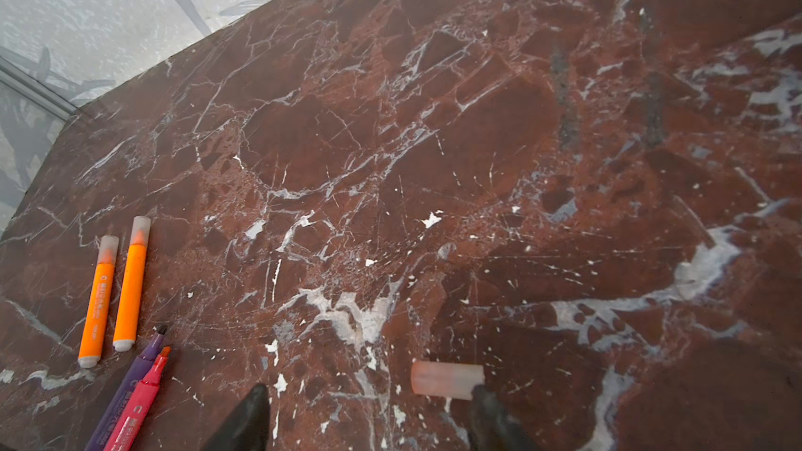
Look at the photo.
> Taking the red-pink pen at pixel (127,428) as the reference, is the cap at pixel (139,224) closer or farther from the camera's point of view?
farther
> Toward which side of the picture must the red-pink pen at pixel (127,428) be pushed to come into line with the gripper?
right
> Which way should the gripper move sideways to get away from the cap at pixel (139,224), left or right?
right
> Assuming the cap at pixel (139,224) stays put, should the purple pen at pixel (143,363) be carried down or up in the picture to reach it?
up
> With respect to the picture, does the cap at pixel (139,224) head down or up to reach the red-pink pen at pixel (127,428)?
down
> are your jaws right of the purple pen at pixel (143,363)?
Yep
